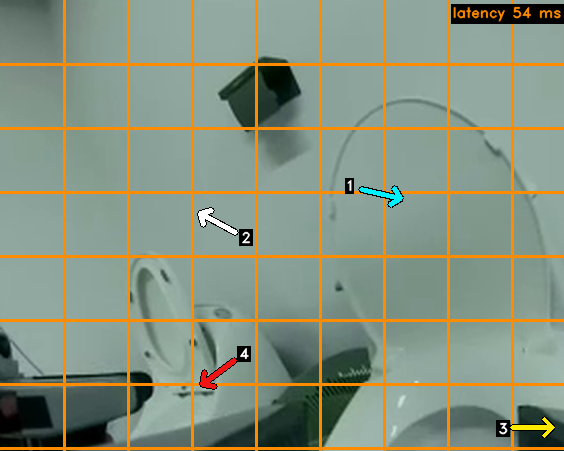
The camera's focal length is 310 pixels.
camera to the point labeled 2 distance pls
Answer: 48.0 inches
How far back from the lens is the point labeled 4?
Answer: 32.5 inches
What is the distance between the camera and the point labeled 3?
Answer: 2.0 inches
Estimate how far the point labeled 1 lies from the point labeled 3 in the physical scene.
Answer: 17.3 inches
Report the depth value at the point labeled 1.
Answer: 18.3 inches
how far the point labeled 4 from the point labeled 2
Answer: 24.1 inches
